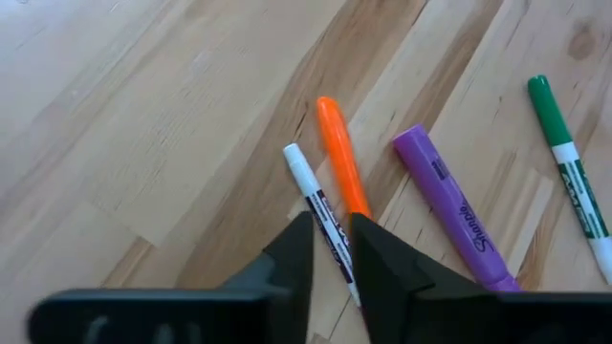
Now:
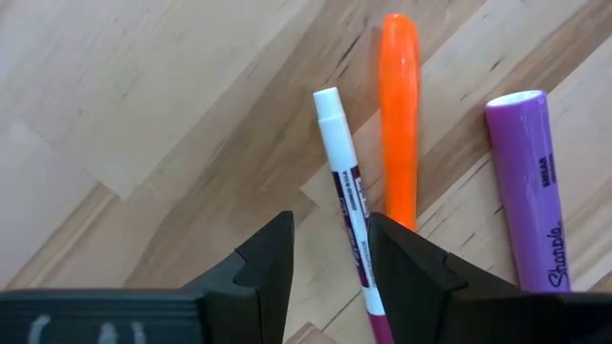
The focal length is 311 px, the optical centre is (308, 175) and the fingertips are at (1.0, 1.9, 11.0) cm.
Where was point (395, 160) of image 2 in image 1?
[345, 180]
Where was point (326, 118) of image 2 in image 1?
[294, 161]
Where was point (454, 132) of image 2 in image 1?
[381, 161]
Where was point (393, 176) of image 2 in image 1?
[346, 190]
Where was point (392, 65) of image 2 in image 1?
[329, 126]
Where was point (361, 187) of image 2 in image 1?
[328, 205]
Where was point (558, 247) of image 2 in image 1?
[471, 221]
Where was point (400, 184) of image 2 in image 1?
[352, 195]
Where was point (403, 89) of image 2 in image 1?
[339, 138]
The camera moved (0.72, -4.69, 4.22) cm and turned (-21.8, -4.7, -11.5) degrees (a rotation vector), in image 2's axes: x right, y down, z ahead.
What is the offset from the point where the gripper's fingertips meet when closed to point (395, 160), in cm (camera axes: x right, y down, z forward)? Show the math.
Match in image 1: (345, 180)
Lens distortion: small
Without the rotation = (345, 180) rotated by (21.8, 4.7, 11.5) degrees = (385, 67)
Shift in y = 67 - 160 = -93 px
Pixels from centre = 67 - 175 = -108 px
Depth = (focal length * move down - pixels from centre * move ahead) / shift = (311 * (-4.69) - (-108) * 4.22) / (-93) = (-1458.59 - (-455.76)) / (-93) = -1002.83 / (-93) = 10.8 cm
Right of the camera = (x - centre x) * depth / focal length = (395 - 308) * 10.8 / 311 = 3.0 cm
Down from the camera = (y - centre y) * depth / focal length = (160 - 175) * 10.8 / 311 = -0.5 cm
Offset = (right, down, depth) - fingertips = (3.0, -0.5, 10.8) - (1.0, 1.9, 11.0) = (2.0, -2.4, -0.2) cm
Is that point where the fingertips would close? no
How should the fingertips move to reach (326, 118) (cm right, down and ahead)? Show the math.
Match in image 1: (294, 161)
Lens distortion: small
Without the rotation = (294, 161) rotated by (21.8, 4.7, 11.5) degrees = (336, 35)
Shift in y = 35 - 118 = -83 px
Pixels from centre = 35 - 175 = -140 px
Depth = (focal length * move down - pixels from centre * move ahead) / shift = (311 * (-4.69) - (-140) * 4.22) / (-83) = (-1458.59 - (-590.8)) / (-83) = -867.79 / (-83) = 10.5 cm
Right of the camera = (x - centre x) * depth / focal length = (326 - 308) * 10.5 / 311 = 0.6 cm
Down from the camera = (y - centre y) * depth / focal length = (118 - 175) * 10.5 / 311 = -1.9 cm
Offset = (right, down, depth) - fingertips = (0.6, -1.9, 10.5) - (1.0, 1.9, 11.0) = (-0.4, -3.8, -0.5) cm
Is that point where the fingertips would close? no
